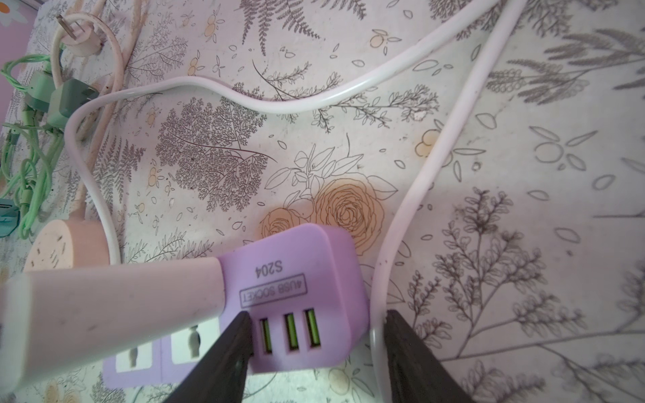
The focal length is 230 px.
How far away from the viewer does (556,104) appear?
8.9cm

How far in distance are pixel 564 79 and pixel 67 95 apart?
413mm

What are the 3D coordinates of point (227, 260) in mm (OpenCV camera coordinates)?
(-44, 25, 105)

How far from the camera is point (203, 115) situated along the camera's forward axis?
179 mm

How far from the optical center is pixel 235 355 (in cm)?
7.8

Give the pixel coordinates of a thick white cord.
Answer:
(382, 272)

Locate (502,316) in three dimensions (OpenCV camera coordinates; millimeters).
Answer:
(67, 40, 87)

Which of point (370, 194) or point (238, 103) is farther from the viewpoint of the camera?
point (238, 103)

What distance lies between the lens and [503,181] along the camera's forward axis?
0.303ft

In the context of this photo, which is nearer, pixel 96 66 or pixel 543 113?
pixel 543 113

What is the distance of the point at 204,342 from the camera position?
10.2cm

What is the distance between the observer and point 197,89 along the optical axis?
0.187 m

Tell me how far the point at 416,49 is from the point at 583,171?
8.4 cm

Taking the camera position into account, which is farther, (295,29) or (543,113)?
(295,29)

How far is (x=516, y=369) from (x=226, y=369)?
0.327ft

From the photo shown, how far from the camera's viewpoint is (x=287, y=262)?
0.308ft

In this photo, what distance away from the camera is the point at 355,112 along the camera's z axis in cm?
12.4

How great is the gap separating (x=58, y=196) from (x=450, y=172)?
1.374ft
